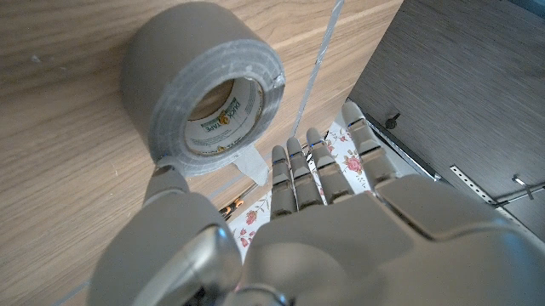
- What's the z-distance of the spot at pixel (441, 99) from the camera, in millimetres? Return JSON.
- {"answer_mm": 1322}
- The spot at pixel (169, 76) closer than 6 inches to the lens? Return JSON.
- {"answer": true}
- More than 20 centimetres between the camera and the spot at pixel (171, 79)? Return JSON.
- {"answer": false}
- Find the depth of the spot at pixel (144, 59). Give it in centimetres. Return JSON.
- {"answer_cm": 11}
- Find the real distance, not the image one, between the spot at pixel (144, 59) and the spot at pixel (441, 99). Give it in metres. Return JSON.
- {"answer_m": 1.79}
